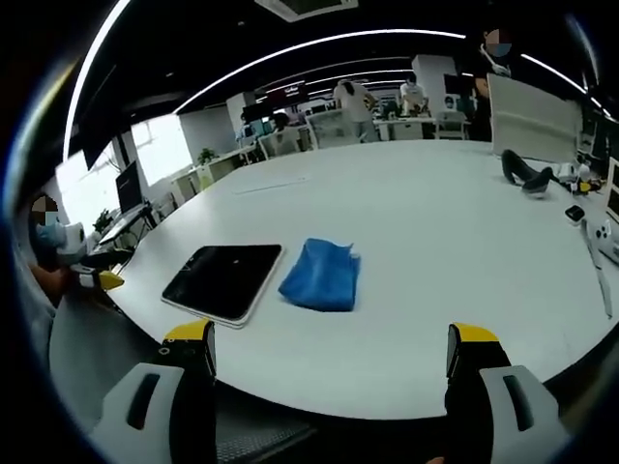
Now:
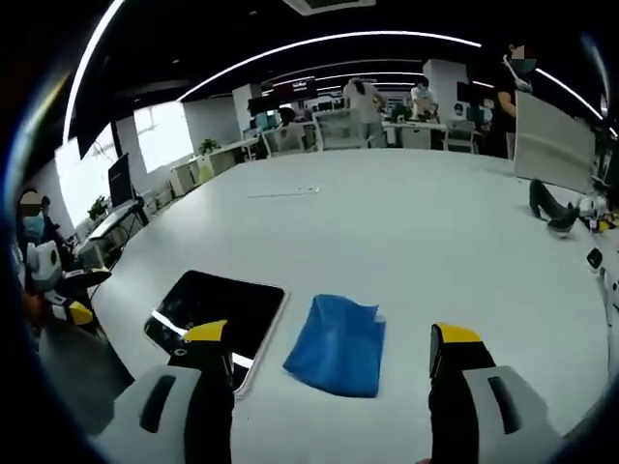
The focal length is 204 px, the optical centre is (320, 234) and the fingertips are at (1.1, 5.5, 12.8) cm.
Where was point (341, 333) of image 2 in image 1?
[324, 266]
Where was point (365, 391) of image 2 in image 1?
[342, 307]
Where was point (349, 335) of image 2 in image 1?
[330, 267]
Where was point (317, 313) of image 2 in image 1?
[306, 254]
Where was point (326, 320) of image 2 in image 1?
[312, 256]
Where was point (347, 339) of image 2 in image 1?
[328, 270]
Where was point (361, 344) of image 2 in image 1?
[339, 273]
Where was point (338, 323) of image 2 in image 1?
[322, 259]
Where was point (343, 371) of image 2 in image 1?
[324, 291]
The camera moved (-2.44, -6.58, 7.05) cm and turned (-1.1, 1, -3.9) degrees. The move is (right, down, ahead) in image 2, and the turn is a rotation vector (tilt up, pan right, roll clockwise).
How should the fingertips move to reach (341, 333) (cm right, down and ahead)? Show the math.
In image 1: (324, 266)
Lens distortion: too large to triangulate
Depth by eye ≈ 18.9 cm
Right of the camera ≈ 2.2 cm
Down from the camera ≈ 10.1 cm
From the fingertips = (right, down, depth) - fingertips = (2.2, 10.1, 18.9) - (1.1, 5.5, 12.8) = (1.1, 4.6, 6.1) cm
Is that point where the fingertips would close? no
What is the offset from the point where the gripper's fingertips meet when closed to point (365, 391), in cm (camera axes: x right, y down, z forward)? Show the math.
In image 1: (342, 307)
Lens distortion: too large to triangulate
Depth by eye ≈ 13.9 cm
Right of the camera ≈ 4.0 cm
Down from the camera ≈ 14.1 cm
From the fingertips = (right, down, depth) - fingertips = (4.0, 14.1, 13.9) - (1.1, 5.5, 12.8) = (2.9, 8.6, 1.1) cm
Is that point where the fingertips would close? no
